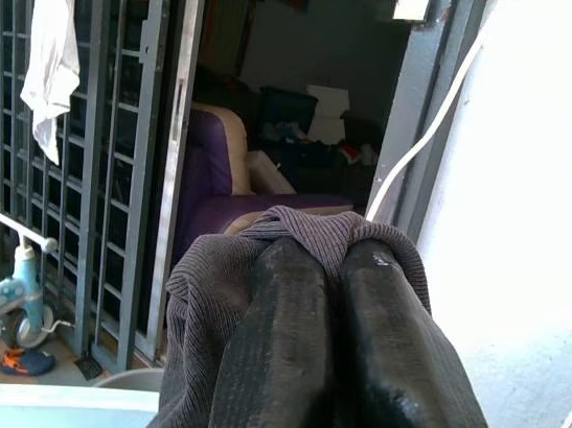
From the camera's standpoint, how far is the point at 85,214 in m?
1.242

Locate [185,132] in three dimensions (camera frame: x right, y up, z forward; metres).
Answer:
(-0.290, 0.237, 1.237)

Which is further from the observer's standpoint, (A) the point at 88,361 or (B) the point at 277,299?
(A) the point at 88,361

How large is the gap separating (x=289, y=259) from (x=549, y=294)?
63.1 centimetres

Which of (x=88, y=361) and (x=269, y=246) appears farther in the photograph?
(x=88, y=361)

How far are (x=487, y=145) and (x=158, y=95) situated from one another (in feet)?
2.772

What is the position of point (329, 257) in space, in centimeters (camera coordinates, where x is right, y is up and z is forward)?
(0.8, -0.8, 8.1)

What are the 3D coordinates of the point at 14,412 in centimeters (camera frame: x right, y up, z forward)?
(-23.9, -17.5, 37.2)

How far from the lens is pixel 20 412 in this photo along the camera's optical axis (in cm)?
37.3

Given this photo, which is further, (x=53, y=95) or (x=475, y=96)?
(x=53, y=95)

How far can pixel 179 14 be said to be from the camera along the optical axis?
1132mm

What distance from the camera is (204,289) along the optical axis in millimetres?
86

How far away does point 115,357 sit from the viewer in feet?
4.293

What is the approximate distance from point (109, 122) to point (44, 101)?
0.572 feet

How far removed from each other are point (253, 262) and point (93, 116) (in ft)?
4.020

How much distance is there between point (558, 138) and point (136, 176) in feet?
3.220

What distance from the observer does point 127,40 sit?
3.767 ft

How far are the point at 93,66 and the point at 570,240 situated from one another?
114.2 centimetres

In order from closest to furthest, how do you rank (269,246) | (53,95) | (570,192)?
1. (269,246)
2. (570,192)
3. (53,95)

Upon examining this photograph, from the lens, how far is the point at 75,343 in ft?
4.396

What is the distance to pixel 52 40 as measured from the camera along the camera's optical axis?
1107 millimetres

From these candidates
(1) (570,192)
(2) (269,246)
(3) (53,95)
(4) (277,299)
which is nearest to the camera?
(4) (277,299)

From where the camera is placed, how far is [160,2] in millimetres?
1080
